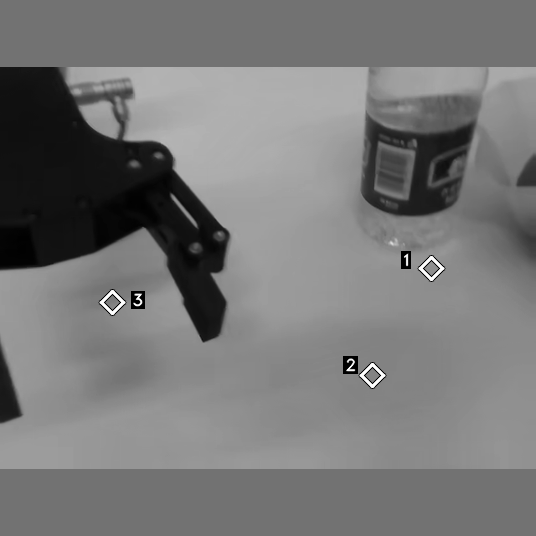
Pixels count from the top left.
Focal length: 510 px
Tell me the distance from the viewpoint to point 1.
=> 303mm.
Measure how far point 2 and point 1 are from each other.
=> 87mm.
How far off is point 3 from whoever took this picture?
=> 297mm.
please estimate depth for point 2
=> 250mm.
